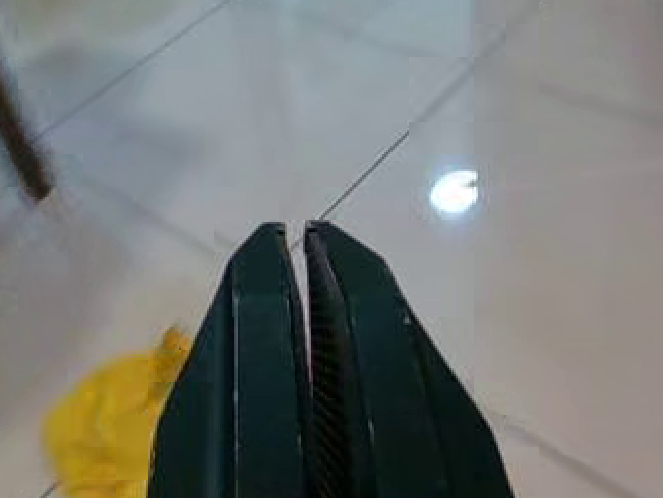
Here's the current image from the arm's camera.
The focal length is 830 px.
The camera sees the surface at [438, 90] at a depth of 1.23 meters.
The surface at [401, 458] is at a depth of 0.07 meters.
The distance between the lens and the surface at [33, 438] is 0.94 meters.
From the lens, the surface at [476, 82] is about 1.23 meters away.
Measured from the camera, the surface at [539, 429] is 0.89 meters away.
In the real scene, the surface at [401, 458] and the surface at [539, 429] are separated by 0.86 meters, point to point.
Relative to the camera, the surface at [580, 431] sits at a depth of 0.89 meters.
